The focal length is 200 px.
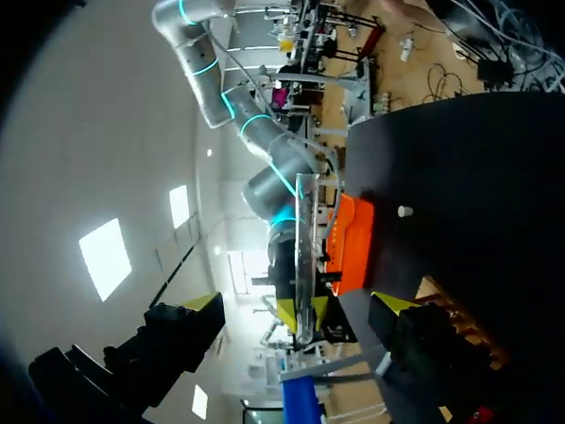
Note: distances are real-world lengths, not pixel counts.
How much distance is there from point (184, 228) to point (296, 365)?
386.7 cm

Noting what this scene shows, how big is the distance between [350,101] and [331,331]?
252.7 centimetres

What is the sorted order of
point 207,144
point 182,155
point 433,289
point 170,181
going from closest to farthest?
1. point 433,289
2. point 170,181
3. point 182,155
4. point 207,144

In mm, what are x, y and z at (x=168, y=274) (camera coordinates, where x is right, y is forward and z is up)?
(-1696, 2521, -890)

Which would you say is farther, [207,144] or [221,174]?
[221,174]

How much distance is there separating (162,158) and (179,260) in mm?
1620

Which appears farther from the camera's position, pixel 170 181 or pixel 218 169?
pixel 218 169

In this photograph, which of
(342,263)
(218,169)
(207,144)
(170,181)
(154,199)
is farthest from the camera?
(218,169)

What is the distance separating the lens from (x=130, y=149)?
171.1 cm

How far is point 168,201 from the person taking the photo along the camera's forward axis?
2696mm

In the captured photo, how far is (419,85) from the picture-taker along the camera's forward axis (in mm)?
1019

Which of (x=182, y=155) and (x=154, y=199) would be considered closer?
(x=154, y=199)

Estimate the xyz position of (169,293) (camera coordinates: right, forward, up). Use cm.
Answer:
(-168.4, 244.5, -116.2)

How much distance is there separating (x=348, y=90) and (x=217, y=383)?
6.094 meters

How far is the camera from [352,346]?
2290 millimetres

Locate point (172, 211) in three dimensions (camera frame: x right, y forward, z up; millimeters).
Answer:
(-1704, 2778, 33)

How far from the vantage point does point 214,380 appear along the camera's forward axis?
3.107 meters

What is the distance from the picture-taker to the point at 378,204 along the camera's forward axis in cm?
47.8

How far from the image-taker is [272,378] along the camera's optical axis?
3.386 meters

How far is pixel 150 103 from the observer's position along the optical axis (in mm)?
1911

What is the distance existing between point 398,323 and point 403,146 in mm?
402

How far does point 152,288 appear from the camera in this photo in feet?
6.690

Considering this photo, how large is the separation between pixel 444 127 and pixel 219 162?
5349 millimetres
